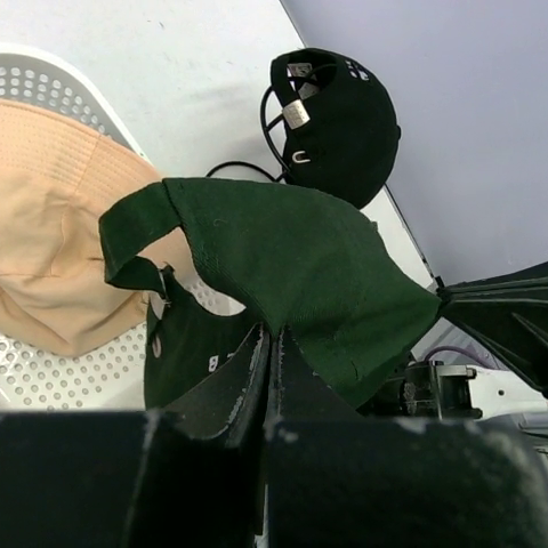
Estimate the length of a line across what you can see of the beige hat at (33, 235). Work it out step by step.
Physical size ~ 20.1 cm
Endpoints: (22, 339), (47, 111)
Size in pixels = sqrt((47 - 22)**2 + (339 - 111)**2) = 229 px
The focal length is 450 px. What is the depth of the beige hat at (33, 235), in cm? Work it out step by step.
Distance = focal length * physical size / size in pixels = 450 * 20.1 / 229 = 39.5 cm
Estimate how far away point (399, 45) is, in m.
0.726
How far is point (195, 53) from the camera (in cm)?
63.1
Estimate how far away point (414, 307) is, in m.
0.199
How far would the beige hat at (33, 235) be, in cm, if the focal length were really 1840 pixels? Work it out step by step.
Distance = focal length * physical size / size in pixels = 1840 * 20.1 / 229 = 161.5 cm
